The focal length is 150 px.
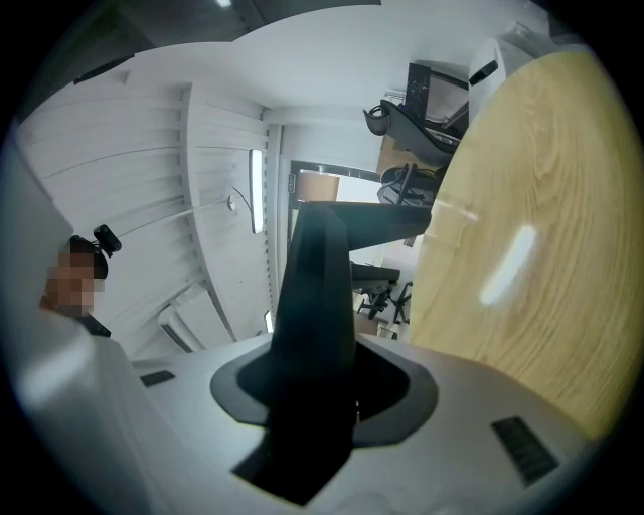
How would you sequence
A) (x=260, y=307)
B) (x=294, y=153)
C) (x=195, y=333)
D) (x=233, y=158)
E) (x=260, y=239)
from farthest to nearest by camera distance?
(x=260, y=307) > (x=260, y=239) > (x=294, y=153) > (x=233, y=158) > (x=195, y=333)

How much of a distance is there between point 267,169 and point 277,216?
884mm

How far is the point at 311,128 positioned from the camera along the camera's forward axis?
1.901m

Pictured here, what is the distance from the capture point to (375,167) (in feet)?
6.264

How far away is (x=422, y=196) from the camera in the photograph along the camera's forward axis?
73.7 centimetres

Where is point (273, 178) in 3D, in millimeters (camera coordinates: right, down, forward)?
(-880, -1315, 2379)

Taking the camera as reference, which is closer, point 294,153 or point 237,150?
point 237,150

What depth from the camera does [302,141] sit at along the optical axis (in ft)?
6.786

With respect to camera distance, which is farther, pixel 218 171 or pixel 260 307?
pixel 260 307

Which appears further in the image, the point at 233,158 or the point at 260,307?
the point at 260,307

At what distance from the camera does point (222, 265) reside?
6.906 ft

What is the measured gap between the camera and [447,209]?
0.308 m

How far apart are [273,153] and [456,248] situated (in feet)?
9.120

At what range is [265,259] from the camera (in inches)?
126.07

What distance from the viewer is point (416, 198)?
766 mm

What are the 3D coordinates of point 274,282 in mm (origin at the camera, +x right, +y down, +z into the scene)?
(-1235, 686, 3598)

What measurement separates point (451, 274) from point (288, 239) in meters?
3.293

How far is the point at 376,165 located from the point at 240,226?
7.468ft

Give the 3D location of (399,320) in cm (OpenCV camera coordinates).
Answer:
(106.6, 92.8, 189.6)

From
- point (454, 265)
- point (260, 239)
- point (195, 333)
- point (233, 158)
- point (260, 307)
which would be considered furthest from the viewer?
point (260, 307)

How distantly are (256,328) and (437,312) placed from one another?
13.951 ft

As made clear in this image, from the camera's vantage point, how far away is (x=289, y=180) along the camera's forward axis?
2.461m

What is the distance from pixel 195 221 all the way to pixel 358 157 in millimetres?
2237
